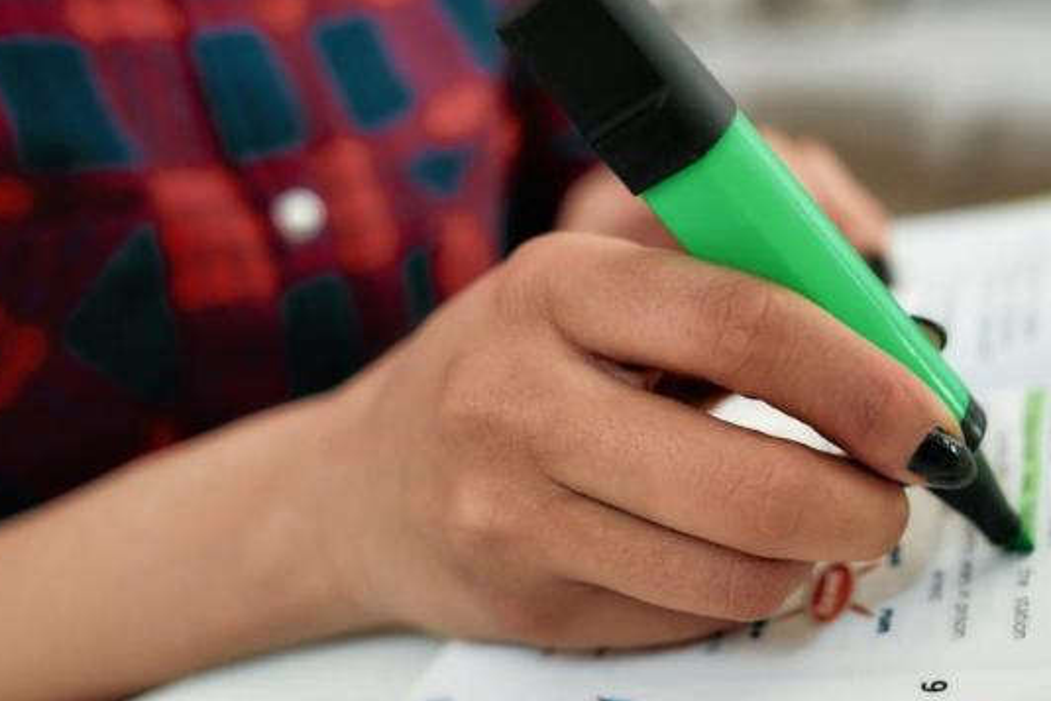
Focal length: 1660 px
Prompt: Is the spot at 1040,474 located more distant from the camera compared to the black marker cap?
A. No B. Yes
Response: B

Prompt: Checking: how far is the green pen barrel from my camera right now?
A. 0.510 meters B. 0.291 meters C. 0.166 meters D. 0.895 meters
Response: B

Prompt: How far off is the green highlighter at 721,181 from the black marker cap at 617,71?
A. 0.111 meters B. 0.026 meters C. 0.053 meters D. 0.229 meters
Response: B

